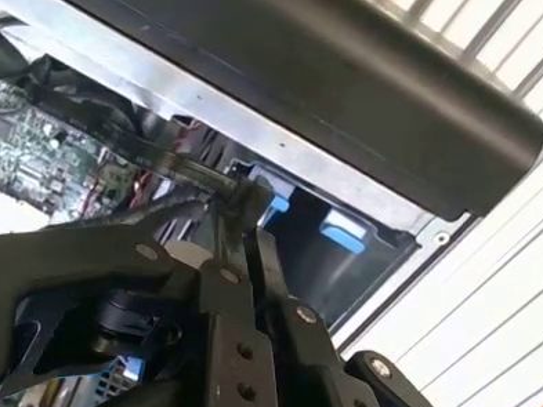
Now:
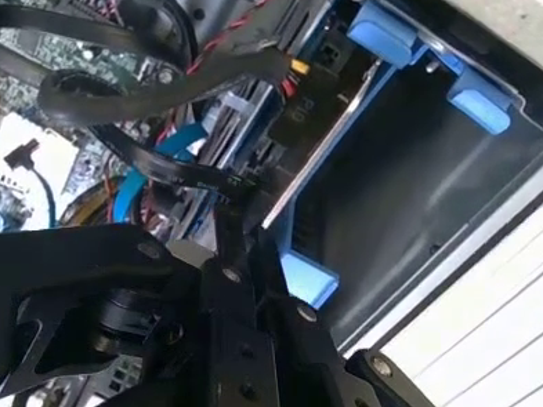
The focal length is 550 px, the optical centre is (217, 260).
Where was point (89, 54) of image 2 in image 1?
[55, 142]
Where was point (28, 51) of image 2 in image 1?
[2, 138]
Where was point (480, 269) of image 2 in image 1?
[401, 306]
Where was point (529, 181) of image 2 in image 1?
[381, 288]
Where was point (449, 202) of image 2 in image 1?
[338, 289]
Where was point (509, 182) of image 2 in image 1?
[371, 285]
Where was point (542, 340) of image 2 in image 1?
[459, 362]
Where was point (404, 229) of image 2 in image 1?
[309, 305]
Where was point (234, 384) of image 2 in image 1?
on the gripper
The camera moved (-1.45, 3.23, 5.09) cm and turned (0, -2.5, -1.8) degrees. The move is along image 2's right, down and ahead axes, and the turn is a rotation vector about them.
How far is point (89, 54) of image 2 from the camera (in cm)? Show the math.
In image 1: (55, 142)
Lens distortion: small
With the camera's turn undone = (55, 142) rotated by (0, 2.5, 1.8) degrees = (84, 139)
Shift in y = 139 - 54 = 85 px
Pixels from centre = 139 - 260 = -121 px
Depth = (focal length * move down - pixels from centre * move ahead) / shift = (550 * 3.23 - (-121) * 5.09) / 85 = (1776.5 - (-615.89)) / 85 = 2392.39 / 85 = 28.1 cm
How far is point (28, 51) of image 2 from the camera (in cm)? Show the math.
In image 1: (2, 138)
Lens distortion: small
With the camera's turn undone = (2, 138) rotated by (0, 2.5, 1.8) degrees = (33, 134)
Shift in y = 134 - 51 = 83 px
Pixels from centre = 134 - 260 = -126 px
Depth = (focal length * move down - pixels from centre * move ahead) / shift = (550 * 3.23 - (-126) * 5.09) / 83 = (1776.5 - (-641.34)) / 83 = 2417.84 / 83 = 29.1 cm
